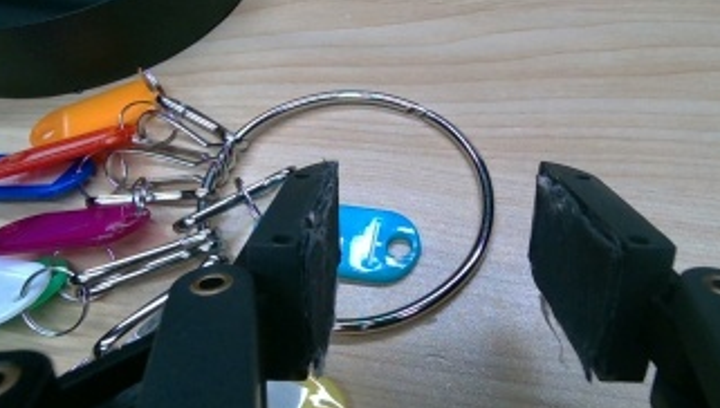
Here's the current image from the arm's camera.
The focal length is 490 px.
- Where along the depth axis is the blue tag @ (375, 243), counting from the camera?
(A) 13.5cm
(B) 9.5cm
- (A) 13.5cm
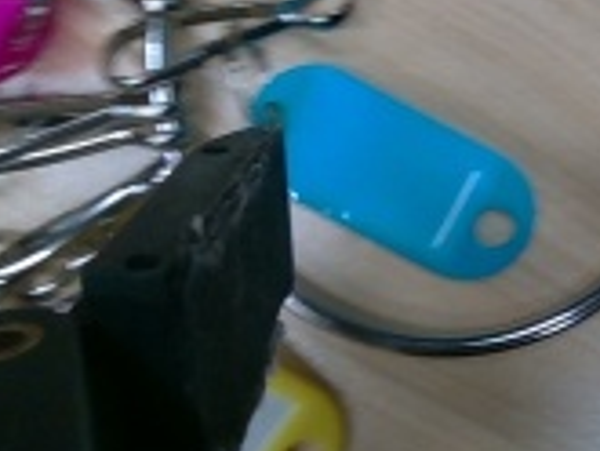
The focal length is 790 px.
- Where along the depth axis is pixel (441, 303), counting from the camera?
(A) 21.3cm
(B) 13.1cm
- (B) 13.1cm
